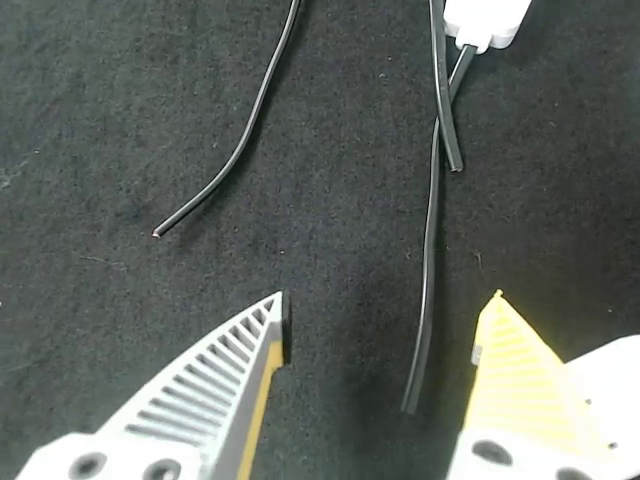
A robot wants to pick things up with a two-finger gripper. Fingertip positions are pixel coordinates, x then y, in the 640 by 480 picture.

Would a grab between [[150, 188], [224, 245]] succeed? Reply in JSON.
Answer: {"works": true}

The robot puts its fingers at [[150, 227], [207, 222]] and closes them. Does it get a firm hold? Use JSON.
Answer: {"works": false, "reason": "slips"}

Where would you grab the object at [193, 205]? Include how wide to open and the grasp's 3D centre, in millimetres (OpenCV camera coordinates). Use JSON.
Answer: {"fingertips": [[156, 177], [231, 242]], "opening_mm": 42, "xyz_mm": [-44, -10, 173]}

